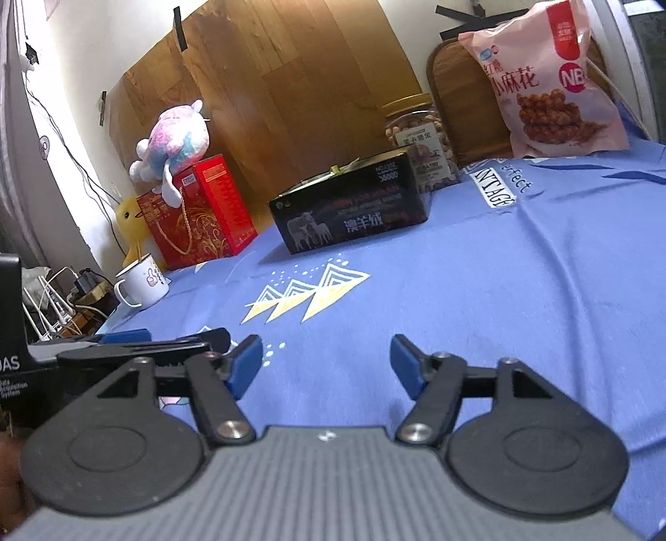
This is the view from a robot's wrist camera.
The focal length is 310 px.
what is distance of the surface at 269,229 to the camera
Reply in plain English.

Estimated at 61.2 centimeters.

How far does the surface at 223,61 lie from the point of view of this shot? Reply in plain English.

Maybe 50.9 centimeters.

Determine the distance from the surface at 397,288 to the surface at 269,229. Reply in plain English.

About 40.8 centimeters apart.

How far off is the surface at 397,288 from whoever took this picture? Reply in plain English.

It's 25.2 centimeters away.

